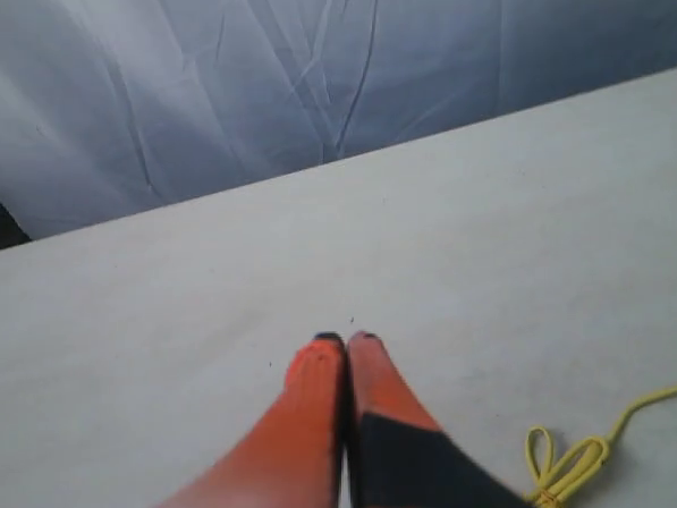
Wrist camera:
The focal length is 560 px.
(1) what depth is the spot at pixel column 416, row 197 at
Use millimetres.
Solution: 617 millimetres
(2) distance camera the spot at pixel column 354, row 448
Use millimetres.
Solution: 93 millimetres
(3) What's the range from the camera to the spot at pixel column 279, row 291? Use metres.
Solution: 0.560 metres
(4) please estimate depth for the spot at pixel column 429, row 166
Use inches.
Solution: 25.5 inches
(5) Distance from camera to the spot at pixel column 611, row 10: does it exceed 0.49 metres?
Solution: yes
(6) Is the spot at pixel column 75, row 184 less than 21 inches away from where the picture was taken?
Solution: no
